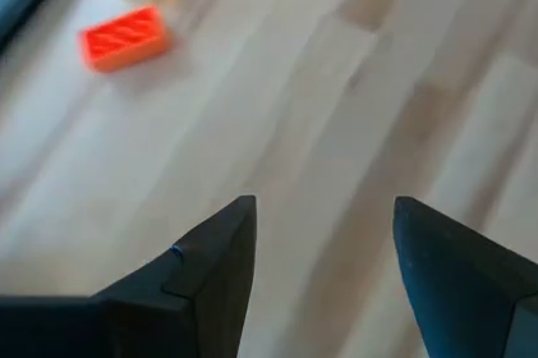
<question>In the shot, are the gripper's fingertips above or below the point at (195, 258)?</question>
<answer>above</answer>
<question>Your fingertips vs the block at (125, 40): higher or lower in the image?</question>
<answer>lower</answer>
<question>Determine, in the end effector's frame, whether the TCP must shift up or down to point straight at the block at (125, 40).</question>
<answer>up</answer>
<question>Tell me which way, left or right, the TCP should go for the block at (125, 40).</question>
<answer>left</answer>
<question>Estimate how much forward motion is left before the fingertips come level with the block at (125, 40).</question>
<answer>about 9.5 inches</answer>
